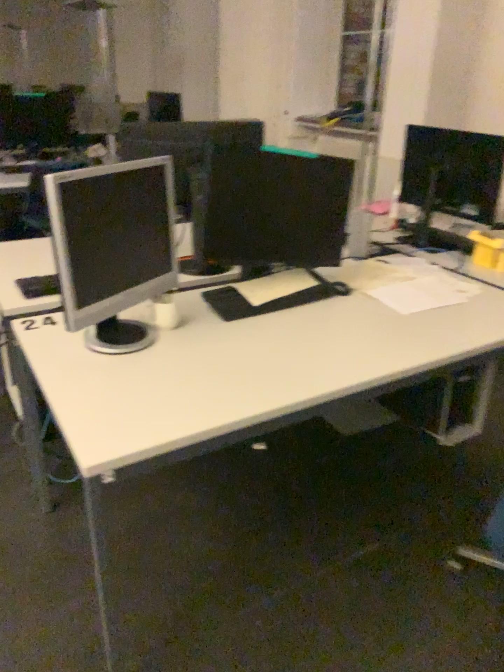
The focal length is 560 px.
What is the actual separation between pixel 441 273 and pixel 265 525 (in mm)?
1166

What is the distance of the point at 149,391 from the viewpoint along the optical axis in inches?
52.4

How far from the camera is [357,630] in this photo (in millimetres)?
1589

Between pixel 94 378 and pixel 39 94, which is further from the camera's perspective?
pixel 39 94

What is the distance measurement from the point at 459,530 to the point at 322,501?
1.57 ft

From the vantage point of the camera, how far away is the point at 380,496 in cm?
210

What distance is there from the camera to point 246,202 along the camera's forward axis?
68.0 inches

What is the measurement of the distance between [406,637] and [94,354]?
1.17 m

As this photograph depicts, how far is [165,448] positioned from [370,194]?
1.65m

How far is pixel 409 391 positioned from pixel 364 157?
979 millimetres

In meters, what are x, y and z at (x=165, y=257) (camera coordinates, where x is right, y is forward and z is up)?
(-0.25, 1.63, 0.21)

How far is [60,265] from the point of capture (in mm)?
1336

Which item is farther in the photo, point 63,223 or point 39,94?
point 39,94

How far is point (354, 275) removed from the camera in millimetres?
2113

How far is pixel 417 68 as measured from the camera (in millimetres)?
3264

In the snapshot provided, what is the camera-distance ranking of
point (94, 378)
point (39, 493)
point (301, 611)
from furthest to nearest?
point (39, 493)
point (301, 611)
point (94, 378)

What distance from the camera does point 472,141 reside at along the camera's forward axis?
2379 millimetres

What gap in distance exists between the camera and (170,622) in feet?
5.24

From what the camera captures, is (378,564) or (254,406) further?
(378,564)

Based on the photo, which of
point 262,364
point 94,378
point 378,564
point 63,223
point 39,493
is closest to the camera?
point 63,223

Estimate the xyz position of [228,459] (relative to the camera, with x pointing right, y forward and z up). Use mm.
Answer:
(-91, 2271, -529)

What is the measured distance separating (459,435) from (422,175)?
1.17 m

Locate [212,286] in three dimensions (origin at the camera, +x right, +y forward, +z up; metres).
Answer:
(-0.12, 1.79, 0.14)
